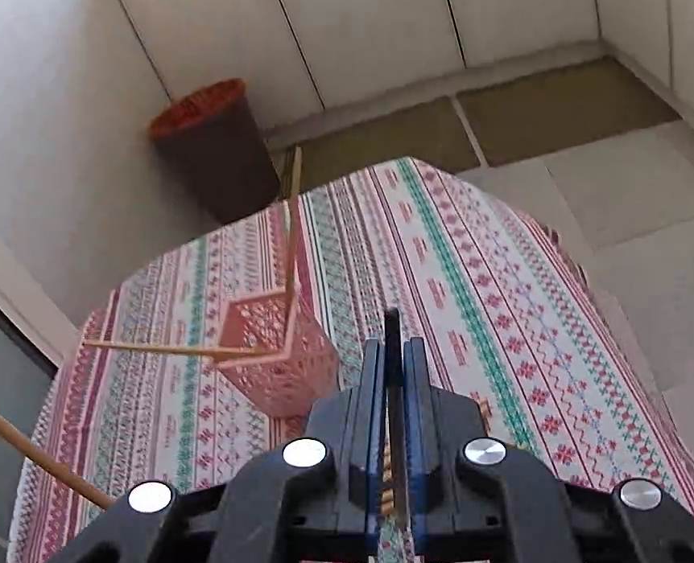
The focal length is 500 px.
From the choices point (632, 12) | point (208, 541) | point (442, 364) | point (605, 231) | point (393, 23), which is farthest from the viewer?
point (393, 23)

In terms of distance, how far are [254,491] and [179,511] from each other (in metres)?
0.012

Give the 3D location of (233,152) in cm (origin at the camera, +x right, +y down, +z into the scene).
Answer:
(-27.0, -29.6, 110.8)

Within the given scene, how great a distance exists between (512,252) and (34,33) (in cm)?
93.6

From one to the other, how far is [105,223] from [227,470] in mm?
658

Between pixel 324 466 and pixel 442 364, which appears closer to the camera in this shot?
pixel 324 466

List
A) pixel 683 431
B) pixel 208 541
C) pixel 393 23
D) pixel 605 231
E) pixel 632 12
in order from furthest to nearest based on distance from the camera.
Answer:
pixel 393 23, pixel 632 12, pixel 605 231, pixel 683 431, pixel 208 541

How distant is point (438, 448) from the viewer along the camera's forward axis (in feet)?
0.264

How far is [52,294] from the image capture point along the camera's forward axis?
707mm

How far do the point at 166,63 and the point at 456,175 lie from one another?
0.829 metres

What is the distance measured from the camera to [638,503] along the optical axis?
61 mm

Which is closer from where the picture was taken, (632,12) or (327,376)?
(327,376)

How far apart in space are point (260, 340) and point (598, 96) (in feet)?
3.513

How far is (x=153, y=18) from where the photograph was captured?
1092 mm

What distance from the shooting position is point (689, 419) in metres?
0.516

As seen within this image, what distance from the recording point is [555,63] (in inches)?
46.59

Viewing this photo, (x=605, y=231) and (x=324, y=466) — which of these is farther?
(x=605, y=231)

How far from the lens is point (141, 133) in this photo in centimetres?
109.0

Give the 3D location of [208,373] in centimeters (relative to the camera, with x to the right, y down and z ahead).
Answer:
(-15.4, 10.3, 52.7)

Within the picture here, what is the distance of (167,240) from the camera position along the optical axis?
111.6 cm

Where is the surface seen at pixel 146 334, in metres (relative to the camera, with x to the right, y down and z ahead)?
(-0.263, 0.074, 0.612)

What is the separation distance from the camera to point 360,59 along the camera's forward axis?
119.8 cm

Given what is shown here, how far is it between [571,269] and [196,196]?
1.002 m
